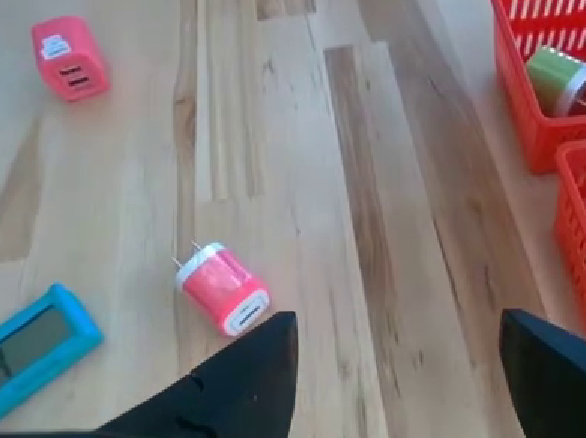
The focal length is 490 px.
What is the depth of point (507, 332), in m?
0.103
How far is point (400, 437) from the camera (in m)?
0.218
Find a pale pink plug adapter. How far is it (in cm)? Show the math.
Location: (223, 288)
Endpoints: (203, 308), (244, 267)
Size in the image = √((244 - 203)² + (308 - 267)²) = 58 px
Actual size ≈ 2.7 cm
Distance from the camera = focal length × actual size / size in the image = 490 × 2.7 / 58 = 22.8 cm
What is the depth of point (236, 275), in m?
0.228
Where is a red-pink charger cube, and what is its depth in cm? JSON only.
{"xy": [69, 57], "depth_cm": 30.1}
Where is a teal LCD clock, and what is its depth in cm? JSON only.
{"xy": [18, 351], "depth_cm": 23.1}
